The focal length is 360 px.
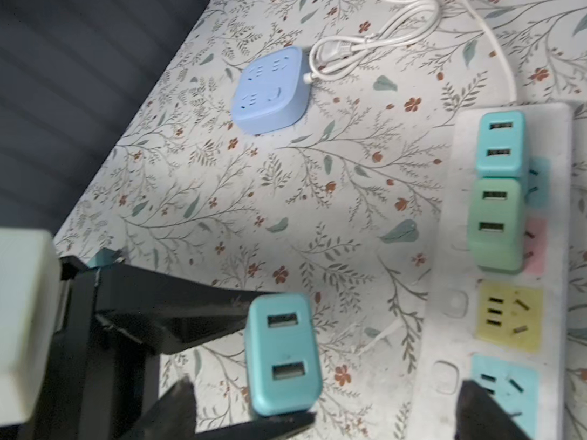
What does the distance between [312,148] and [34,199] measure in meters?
0.507

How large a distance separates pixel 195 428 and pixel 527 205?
22.7cm

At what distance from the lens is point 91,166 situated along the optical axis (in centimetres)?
67.8

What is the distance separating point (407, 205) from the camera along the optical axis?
0.306m

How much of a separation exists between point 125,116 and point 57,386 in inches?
25.24

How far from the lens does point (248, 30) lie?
0.567 m

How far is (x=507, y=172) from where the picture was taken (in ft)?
0.641

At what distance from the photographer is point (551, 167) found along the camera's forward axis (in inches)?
8.78

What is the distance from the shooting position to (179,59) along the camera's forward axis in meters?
0.662

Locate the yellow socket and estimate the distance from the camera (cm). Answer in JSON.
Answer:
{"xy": [509, 317], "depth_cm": 20.9}

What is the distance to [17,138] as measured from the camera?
1.955ft

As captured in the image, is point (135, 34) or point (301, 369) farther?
point (135, 34)

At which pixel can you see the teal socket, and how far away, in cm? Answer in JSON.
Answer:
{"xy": [501, 380], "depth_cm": 20.1}

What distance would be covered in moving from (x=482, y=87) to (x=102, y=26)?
612 millimetres

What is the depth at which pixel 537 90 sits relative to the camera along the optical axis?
27.6 centimetres

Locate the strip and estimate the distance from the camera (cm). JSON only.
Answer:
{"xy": [443, 324], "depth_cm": 22.8}

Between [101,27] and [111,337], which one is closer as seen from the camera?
[111,337]

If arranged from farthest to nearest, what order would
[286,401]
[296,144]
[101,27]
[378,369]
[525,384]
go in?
[101,27] > [296,144] > [378,369] > [525,384] > [286,401]

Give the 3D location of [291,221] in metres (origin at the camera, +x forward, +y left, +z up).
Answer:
(0.372, 0.001, 0.000)

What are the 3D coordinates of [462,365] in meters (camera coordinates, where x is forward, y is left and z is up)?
(0.215, -0.101, -0.081)
